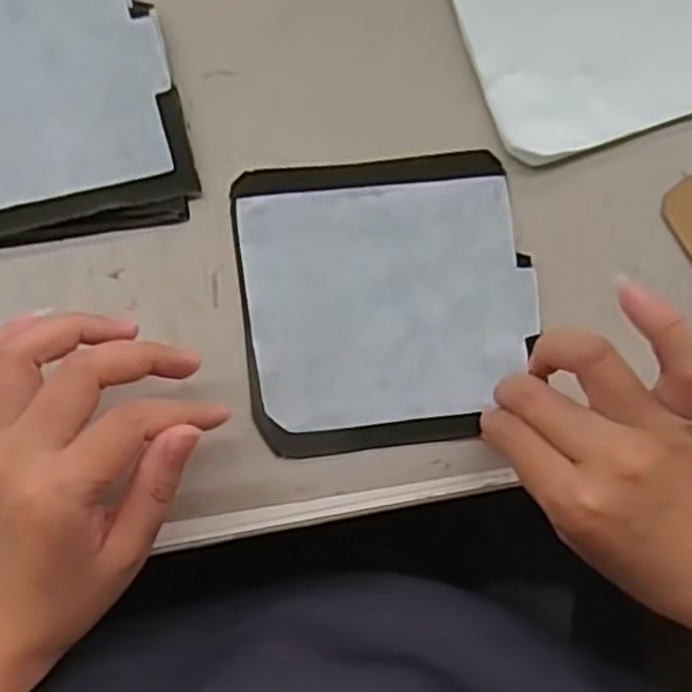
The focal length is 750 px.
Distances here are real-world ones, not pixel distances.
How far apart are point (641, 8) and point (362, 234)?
0.168m

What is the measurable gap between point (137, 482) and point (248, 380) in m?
0.080

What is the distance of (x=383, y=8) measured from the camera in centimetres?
38.1

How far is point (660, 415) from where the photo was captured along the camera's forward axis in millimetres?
280

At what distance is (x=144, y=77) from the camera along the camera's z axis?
358mm

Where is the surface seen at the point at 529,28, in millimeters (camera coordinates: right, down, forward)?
(86, -140, 379)

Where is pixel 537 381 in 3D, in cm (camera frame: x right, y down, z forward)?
(7.8, 1.7, 30.4)

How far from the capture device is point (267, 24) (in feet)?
1.235

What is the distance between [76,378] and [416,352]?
0.153 metres

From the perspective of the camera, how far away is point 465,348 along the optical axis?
1.183 ft

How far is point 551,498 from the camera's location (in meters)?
0.284

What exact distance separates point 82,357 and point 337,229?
0.431 ft

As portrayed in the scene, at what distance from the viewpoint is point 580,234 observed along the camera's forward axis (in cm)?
37.6

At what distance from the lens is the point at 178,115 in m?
0.361

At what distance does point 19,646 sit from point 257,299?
0.591 feet

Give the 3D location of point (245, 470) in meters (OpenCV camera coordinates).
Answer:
(-0.046, 0.060, 0.345)

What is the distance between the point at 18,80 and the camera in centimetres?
35.4

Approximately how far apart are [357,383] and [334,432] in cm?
2.6
